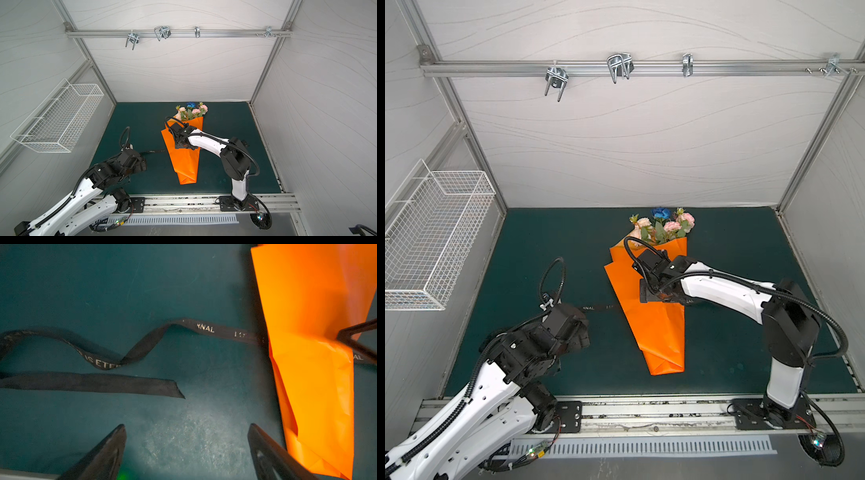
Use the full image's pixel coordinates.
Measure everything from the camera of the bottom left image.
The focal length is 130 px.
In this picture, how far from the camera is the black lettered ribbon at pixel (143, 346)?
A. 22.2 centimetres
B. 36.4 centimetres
A
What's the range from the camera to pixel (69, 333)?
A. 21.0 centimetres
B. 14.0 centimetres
A
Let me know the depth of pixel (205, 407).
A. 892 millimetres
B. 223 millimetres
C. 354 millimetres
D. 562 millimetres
B
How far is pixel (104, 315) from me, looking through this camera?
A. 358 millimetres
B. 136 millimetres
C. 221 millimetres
C
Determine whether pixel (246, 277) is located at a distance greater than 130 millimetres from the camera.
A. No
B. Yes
B
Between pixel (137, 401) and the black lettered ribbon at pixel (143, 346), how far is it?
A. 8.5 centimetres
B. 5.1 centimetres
A
